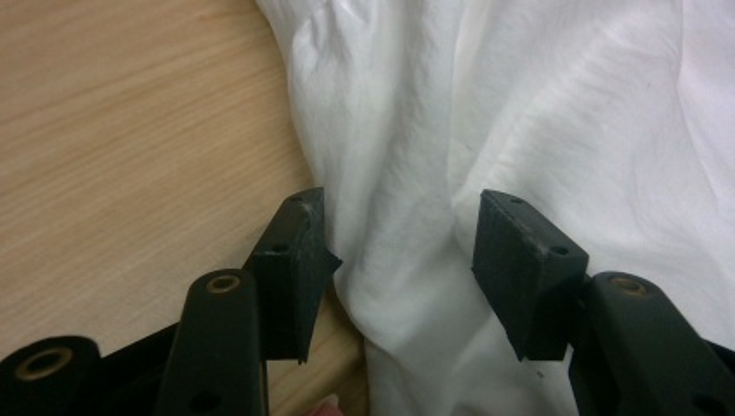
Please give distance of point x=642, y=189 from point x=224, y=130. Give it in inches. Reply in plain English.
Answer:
5.7 inches
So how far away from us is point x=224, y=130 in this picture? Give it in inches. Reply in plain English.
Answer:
Around 5.2 inches.
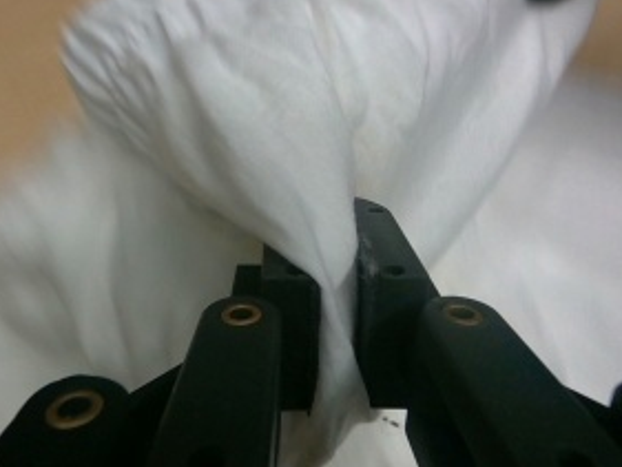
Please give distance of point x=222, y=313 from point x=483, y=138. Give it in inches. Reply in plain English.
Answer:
5.4 inches
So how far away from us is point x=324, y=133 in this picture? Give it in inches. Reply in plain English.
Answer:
Around 3.9 inches.
